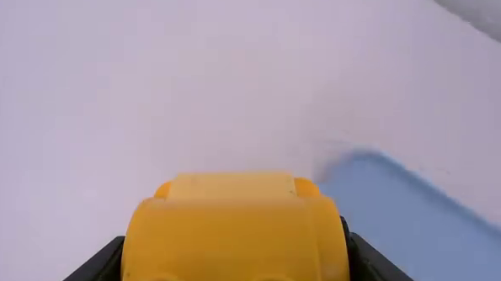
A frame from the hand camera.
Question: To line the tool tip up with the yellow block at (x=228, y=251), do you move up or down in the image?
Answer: Up

